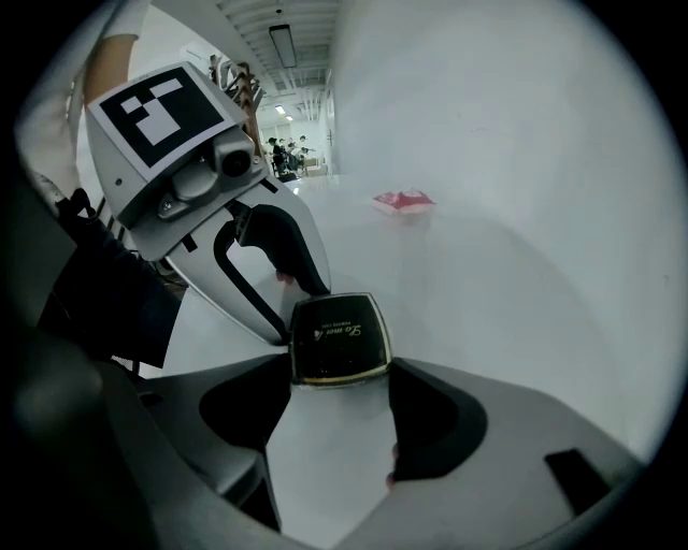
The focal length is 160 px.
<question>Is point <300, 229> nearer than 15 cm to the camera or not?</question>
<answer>Yes.</answer>
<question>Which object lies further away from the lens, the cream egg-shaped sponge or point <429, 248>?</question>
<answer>Not in view.</answer>
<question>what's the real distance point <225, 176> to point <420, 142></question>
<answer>61.5 cm.</answer>
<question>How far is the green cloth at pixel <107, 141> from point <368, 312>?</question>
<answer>No green cloth visible.</answer>
